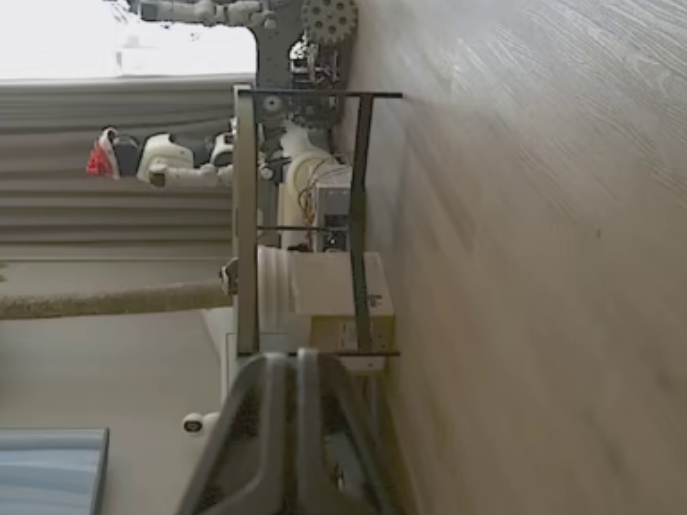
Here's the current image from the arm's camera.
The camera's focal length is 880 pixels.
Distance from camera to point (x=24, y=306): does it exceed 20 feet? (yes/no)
no

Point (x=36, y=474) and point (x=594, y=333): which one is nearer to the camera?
point (x=594, y=333)

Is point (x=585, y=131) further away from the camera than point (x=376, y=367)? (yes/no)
no

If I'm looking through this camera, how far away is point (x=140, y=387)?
~11.2 feet

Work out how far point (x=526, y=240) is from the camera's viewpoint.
~5.1 feet

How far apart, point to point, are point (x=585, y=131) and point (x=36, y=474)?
~7.9 feet

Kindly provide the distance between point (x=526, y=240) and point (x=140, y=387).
~7.3 feet

